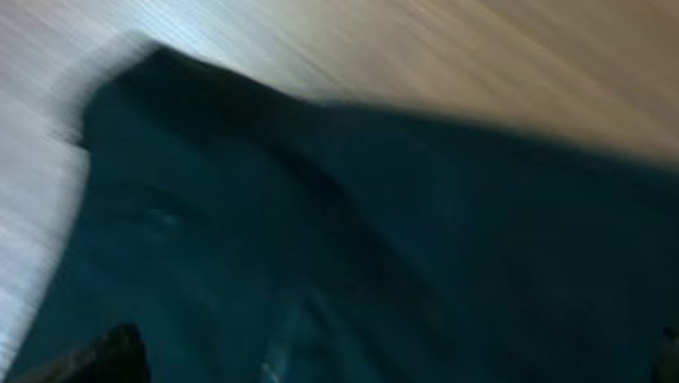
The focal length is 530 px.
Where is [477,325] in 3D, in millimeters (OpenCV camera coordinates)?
(65, 63, 243)

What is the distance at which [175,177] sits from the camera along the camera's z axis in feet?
0.798

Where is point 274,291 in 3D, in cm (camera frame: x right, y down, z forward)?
(-2.8, 4.4, 24.2)

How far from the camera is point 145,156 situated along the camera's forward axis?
24.4cm

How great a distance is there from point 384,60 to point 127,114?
0.389 feet

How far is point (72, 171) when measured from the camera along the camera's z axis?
0.795 ft

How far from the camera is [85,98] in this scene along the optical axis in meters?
0.245

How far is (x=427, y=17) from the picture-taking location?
250 millimetres

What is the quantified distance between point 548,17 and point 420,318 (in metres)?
0.162

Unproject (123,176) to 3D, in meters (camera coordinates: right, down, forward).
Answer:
(-0.093, -0.007, 0.243)

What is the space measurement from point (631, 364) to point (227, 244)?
7.88 inches

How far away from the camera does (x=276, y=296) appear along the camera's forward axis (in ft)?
0.793

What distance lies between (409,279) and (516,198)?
64 millimetres

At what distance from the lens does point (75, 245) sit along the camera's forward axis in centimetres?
24.0

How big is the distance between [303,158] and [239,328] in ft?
0.263

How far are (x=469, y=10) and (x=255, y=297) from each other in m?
0.169

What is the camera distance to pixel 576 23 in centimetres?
25.1

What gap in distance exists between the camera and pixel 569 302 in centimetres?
24.4
